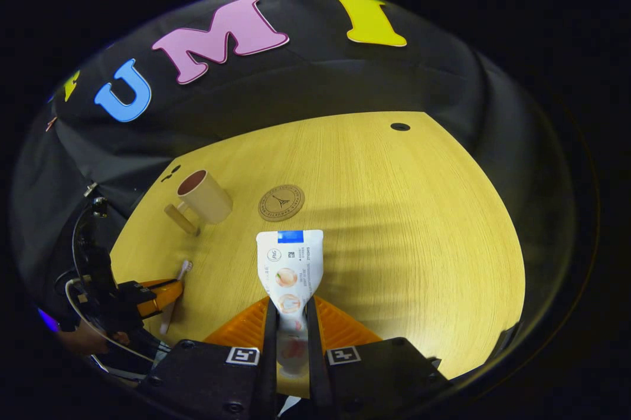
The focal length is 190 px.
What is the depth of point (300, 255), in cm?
13.0
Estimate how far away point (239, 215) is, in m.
0.377
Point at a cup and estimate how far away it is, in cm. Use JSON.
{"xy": [203, 196], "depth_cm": 33.1}
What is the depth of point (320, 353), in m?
0.068
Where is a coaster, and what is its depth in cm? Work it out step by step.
Location: (281, 202)
Endpoints: (259, 213), (302, 192)
Size in pixels = √((302 − 259)² + (213 − 192)²) = 48 px
Actual size ≈ 9.4 cm
Depth = focal length × actual size ÷ size in pixels = 190 × 9.4 ÷ 48 = 37.2 cm
